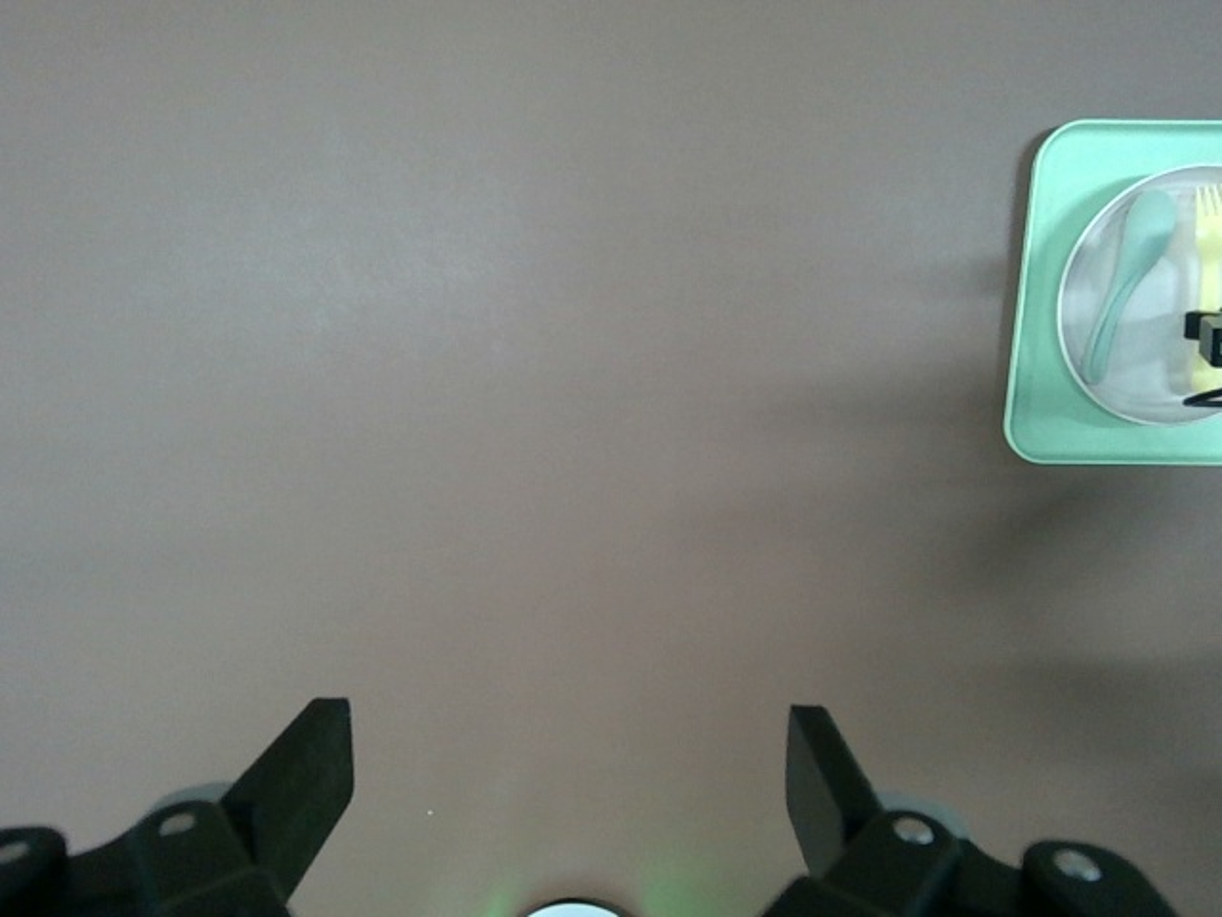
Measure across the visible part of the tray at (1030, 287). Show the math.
Actual size ≈ 27.0 cm
Opposite edges: (1112, 121), (1112, 465)
Size in the image = 465 - 121 = 344 px
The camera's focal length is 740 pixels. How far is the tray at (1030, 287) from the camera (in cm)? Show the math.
Depth = focal length · actual size / size in the image = 740 · 27.0 / 344 = 58.1 cm
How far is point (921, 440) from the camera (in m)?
0.614
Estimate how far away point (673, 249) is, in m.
0.587
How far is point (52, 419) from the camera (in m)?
0.615
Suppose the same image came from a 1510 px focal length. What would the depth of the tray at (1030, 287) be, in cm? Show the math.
Depth = focal length · actual size / size in the image = 1510 · 27.0 / 344 = 118.5 cm
